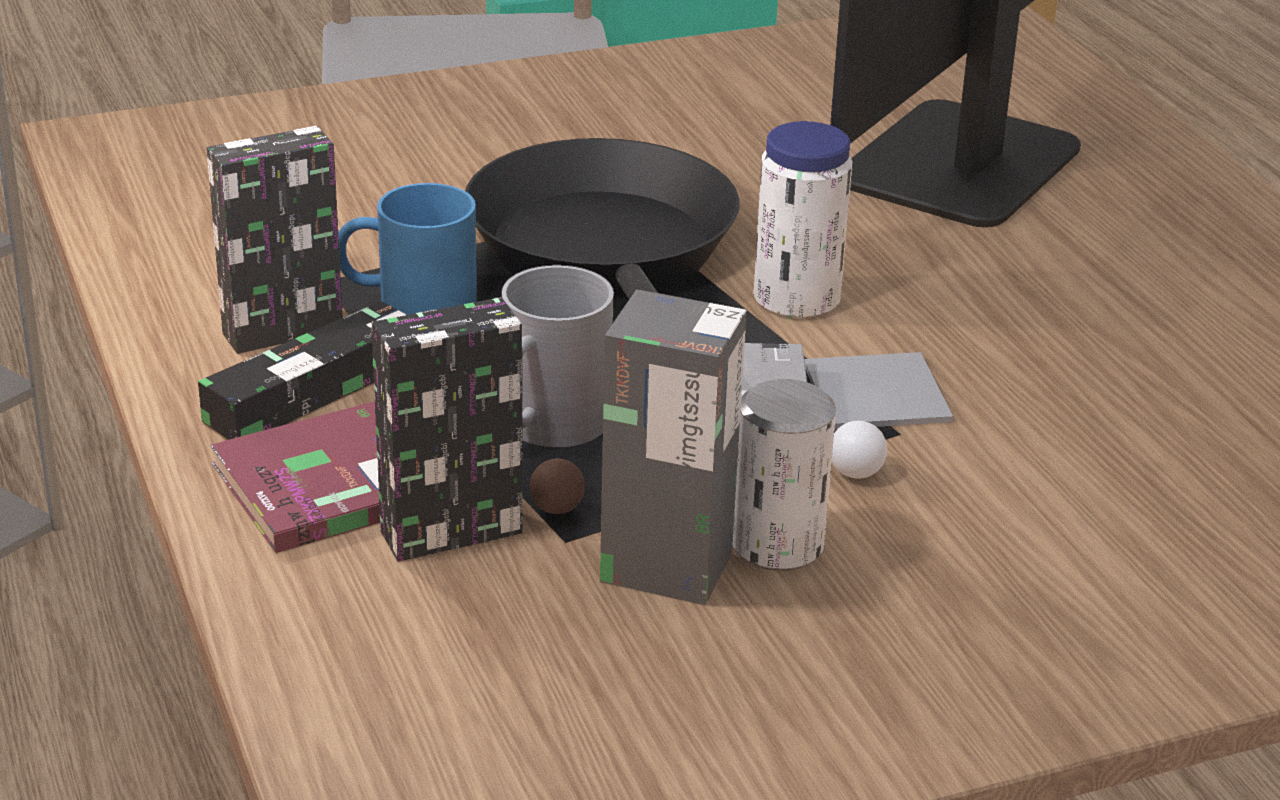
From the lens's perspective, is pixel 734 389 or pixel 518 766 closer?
pixel 518 766

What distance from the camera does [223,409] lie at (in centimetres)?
166.6

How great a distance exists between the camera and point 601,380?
5.484 feet

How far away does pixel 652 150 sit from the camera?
2.026 m

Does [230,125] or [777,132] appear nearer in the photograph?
[777,132]

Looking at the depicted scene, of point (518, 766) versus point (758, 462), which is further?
point (758, 462)

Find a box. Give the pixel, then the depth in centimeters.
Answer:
[670,444], 146.2 centimeters

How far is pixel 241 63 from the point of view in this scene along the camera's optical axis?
4476 millimetres

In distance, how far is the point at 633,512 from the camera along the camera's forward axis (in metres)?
1.501

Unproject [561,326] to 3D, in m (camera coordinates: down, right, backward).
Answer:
(-0.054, -0.057, -1.626)

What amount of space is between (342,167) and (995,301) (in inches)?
24.46

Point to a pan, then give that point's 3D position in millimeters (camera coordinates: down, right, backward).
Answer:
(604, 210), at (-171, -32, -2003)

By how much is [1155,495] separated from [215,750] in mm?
1456

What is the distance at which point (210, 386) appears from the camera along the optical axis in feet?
5.480

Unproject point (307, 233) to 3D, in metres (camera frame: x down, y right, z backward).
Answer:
(-0.132, -0.263, -1.761)

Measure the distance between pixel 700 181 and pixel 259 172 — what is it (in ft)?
1.472

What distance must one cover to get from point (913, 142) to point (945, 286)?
0.863 ft

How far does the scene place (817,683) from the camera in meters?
1.455

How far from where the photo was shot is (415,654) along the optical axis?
146.9cm
